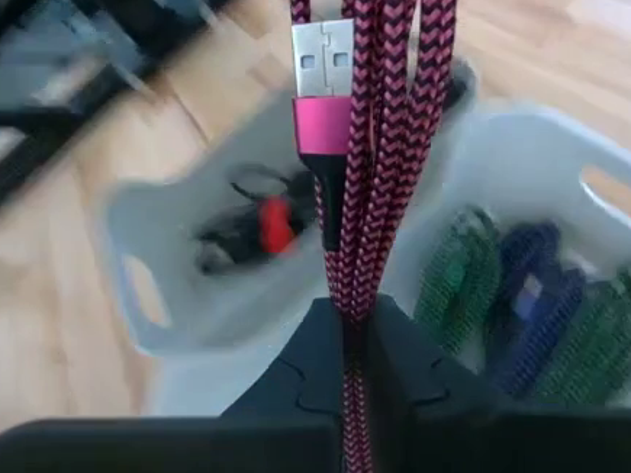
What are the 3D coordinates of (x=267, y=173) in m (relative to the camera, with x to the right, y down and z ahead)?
(-0.033, -0.043, 0.322)

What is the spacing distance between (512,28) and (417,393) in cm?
31.5

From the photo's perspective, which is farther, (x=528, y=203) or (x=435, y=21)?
(x=528, y=203)

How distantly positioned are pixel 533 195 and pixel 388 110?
5.78 inches

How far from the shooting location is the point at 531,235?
207 mm

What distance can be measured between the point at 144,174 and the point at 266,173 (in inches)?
6.35

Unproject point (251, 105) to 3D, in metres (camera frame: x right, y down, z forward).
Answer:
(-0.055, -0.113, 0.403)

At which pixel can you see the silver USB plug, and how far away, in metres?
[322, 61], 0.089 metres

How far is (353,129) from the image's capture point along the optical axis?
88 mm

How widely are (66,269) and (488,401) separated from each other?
425 mm

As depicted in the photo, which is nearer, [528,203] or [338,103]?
[338,103]

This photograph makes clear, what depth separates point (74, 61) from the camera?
0.635 metres

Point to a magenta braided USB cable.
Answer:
(379, 134)

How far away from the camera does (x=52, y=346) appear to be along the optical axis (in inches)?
14.35

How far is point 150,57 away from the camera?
503 millimetres

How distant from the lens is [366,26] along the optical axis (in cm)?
8.2

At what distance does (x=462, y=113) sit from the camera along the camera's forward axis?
19.1 cm

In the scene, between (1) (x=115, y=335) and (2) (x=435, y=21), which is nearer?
(2) (x=435, y=21)

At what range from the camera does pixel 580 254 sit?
8.45 inches
